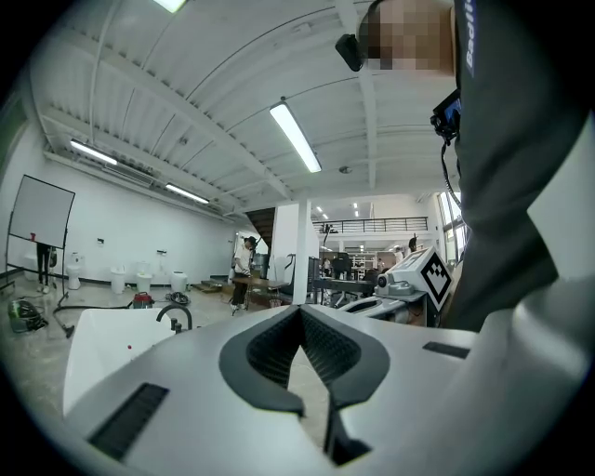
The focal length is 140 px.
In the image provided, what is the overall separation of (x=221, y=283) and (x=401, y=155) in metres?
5.720

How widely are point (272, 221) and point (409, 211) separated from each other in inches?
294.14

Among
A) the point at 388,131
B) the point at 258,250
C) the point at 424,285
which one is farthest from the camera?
the point at 258,250

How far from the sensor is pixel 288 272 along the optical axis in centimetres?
380.1

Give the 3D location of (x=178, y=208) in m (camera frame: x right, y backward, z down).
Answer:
(-3.939, -3.719, -0.959)

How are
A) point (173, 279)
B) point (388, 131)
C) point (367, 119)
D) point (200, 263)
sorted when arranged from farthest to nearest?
point (200, 263) > point (173, 279) > point (388, 131) > point (367, 119)

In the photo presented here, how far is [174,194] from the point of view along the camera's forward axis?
3464 mm

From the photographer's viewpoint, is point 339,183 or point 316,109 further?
point 339,183

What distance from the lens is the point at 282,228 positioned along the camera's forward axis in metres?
4.004

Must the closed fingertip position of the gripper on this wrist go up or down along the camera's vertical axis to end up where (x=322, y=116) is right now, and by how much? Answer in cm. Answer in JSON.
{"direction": "up", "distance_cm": 162.5}

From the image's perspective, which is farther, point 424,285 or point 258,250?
point 258,250

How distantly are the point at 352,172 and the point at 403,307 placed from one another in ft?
9.776

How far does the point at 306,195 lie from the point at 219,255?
413.2 cm

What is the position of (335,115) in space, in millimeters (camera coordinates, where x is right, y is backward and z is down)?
(471, -1429, -1569)

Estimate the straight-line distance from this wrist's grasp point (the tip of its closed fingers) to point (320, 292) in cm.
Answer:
321.7

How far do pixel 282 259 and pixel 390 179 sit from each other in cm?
334.8

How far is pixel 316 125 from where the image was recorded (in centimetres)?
160.6

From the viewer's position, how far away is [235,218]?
527.4 centimetres

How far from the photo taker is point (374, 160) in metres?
1.897

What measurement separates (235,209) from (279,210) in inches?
61.64

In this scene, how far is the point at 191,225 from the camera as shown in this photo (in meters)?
4.131

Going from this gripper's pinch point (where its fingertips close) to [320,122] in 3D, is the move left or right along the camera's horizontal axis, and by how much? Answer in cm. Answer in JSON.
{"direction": "right", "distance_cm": 28.7}

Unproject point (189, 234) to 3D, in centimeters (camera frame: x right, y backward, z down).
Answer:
(-370.8, -406.6, -10.8)

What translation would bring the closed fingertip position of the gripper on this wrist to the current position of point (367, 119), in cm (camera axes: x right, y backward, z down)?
(79.6, -112.9, -143.1)

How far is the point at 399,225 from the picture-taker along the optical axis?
676.2 centimetres

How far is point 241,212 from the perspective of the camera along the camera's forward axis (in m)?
4.343

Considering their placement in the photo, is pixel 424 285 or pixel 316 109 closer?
pixel 424 285
